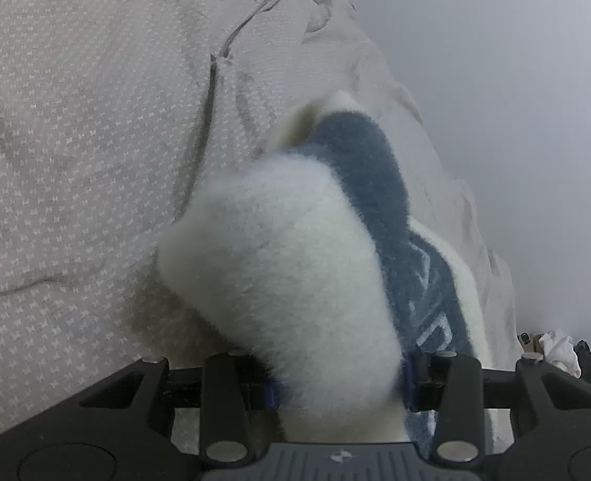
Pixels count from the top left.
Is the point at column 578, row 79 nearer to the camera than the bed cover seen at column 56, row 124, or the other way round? bed cover seen at column 56, row 124
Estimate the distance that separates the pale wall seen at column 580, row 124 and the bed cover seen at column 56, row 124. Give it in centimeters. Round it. 120
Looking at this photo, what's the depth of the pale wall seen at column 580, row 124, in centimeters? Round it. 87
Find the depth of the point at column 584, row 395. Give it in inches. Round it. 3
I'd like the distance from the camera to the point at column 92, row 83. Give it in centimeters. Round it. 19
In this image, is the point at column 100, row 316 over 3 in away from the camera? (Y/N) Y
